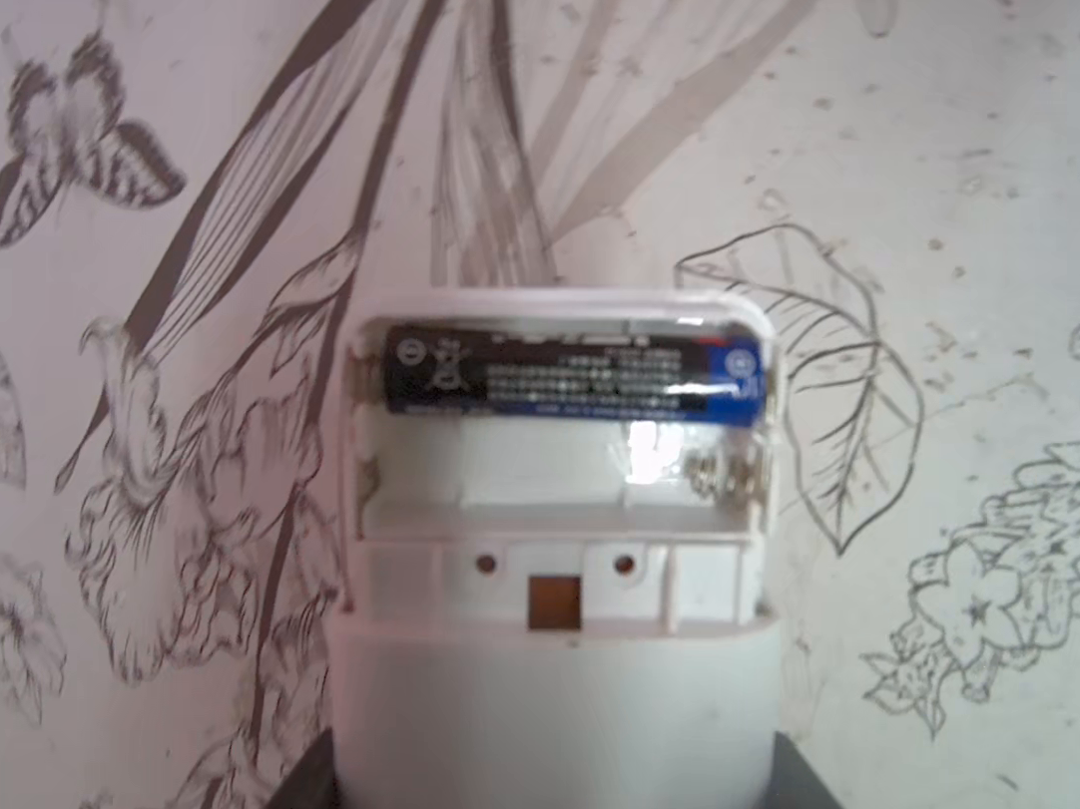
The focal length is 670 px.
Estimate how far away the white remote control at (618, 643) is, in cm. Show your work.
Actual span ≈ 5.1 cm
Endpoints: (333, 641), (778, 645)
Apparent span = √((778 - 333)² + (645 - 641)²) = 445 px
Distance from the camera = focal length × actual span / apparent span = 670 × 5.1 / 445 = 7.7 cm
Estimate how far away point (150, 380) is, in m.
0.210
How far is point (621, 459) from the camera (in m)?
0.077
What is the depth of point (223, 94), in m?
0.193
